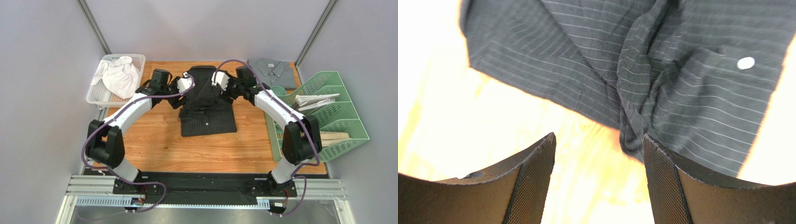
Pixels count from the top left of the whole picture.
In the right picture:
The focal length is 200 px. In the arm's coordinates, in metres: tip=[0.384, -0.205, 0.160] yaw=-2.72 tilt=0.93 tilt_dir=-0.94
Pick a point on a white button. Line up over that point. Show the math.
White button: at (746, 62)
Where the gripper would land: (624, 130)
Error right in the picture ≈ 0.133 m
Error up in the picture ≈ 0.077 m
Picture right, in the arm's axes = (cos(yaw), sin(yaw)) = (cos(-2.72), sin(-2.72)) = (-0.912, -0.409)
Picture up, in the arm's axes = (-sin(yaw), cos(yaw)) = (0.409, -0.912)
Move = error right × picture right + error up × picture up = 0.133 × (-0.912, -0.409) + 0.077 × (0.409, -0.912) = (-0.090, -0.125) m
Target = tip + move = (0.384, -0.205) + (-0.090, -0.125) = (0.294, -0.330) m
Distance to move = √((-0.090)² + (-0.125)²) = 0.154 m
Lined up before the move (within 0.02 m)? 0.154 ≥ 0.02, so no
